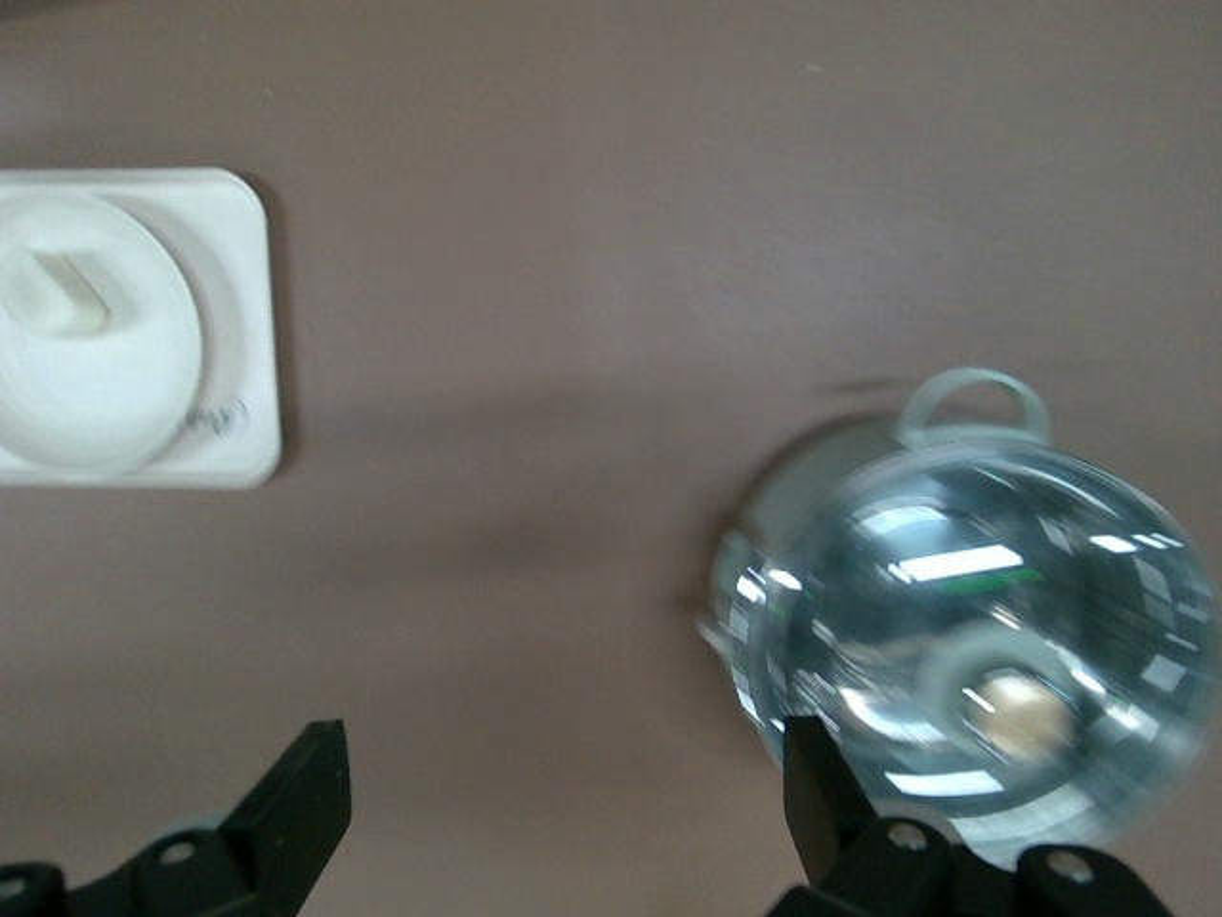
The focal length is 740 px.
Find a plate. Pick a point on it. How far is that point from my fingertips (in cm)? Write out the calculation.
Where the fingertips would meet: pixel (567, 730), depth: about 16.4 cm
Plate: pixel (96, 402), depth: about 54.1 cm
Forward = object depth - fingertip depth = 54.1 - 16.4 = 37.7 cm
Right of the fingertips: about -37.3 cm
Down from the fingertips: about -10.4 cm
Distance = sqrt(forward^2 + right^2 + down^2) = sqrt(37.7^2 + (-37.3)^2 + (-10.4)^2) = 54.0 cm
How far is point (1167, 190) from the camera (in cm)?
46.5
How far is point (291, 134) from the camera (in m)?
0.50
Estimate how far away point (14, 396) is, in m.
0.55
